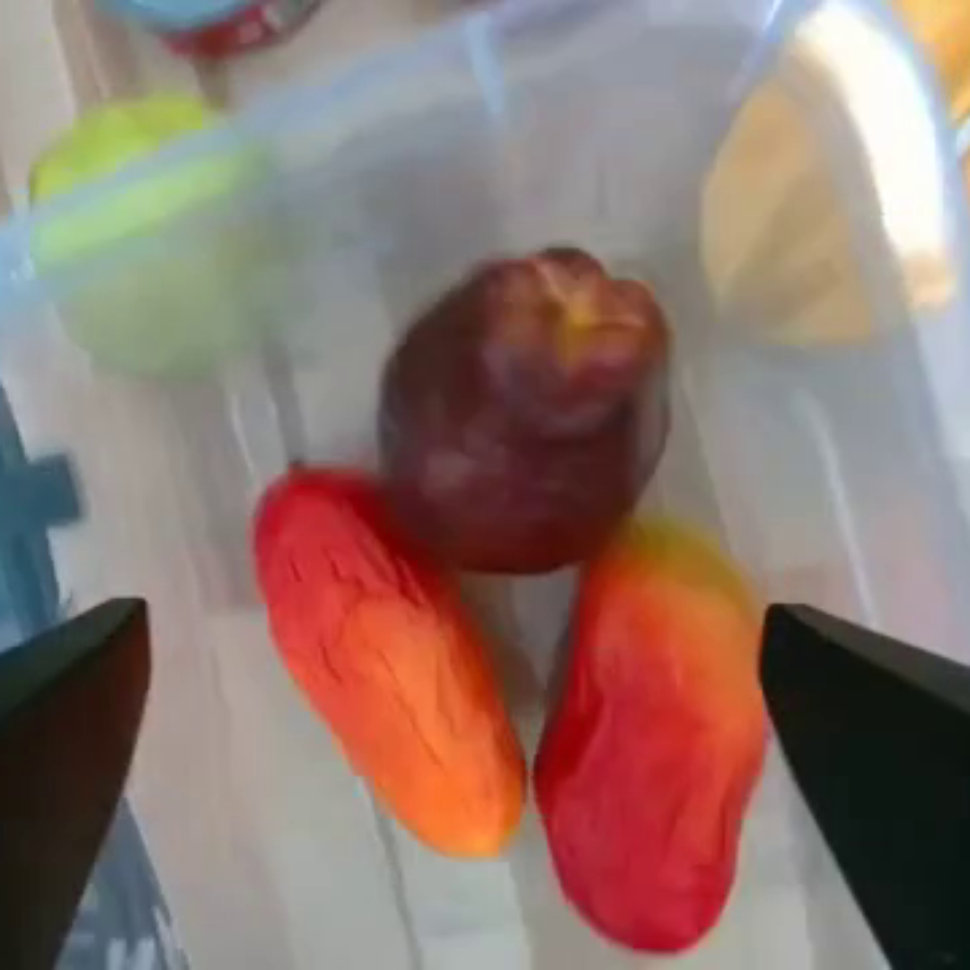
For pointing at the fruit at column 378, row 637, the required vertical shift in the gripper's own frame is down.
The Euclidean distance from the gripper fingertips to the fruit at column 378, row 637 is 13.3 cm.
